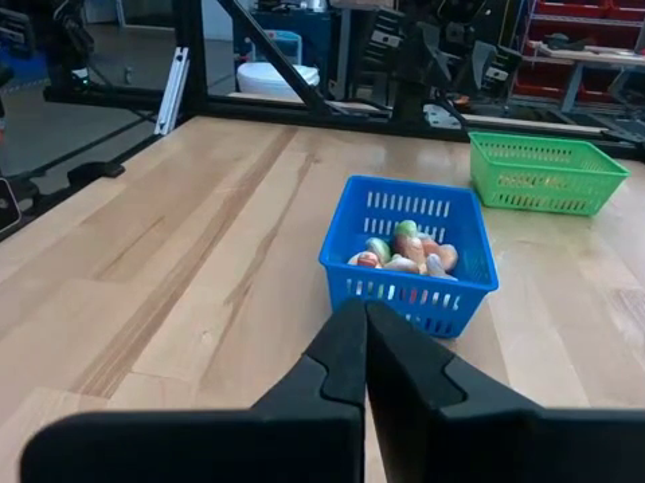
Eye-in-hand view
Between pixel column 579, row 30 and pixel column 206, row 330, the nearer to the camera turns out to be pixel column 206, row 330.
Looking at pixel column 493, row 93 and pixel column 104, row 86, the camera sits closer to pixel column 493, row 93.
As the crow flies, pixel column 206, row 330 to pixel column 112, row 121 is 136.4 in.
Measured from the camera, the farther of pixel column 489, row 82 and pixel column 294, row 439 is pixel column 489, row 82.
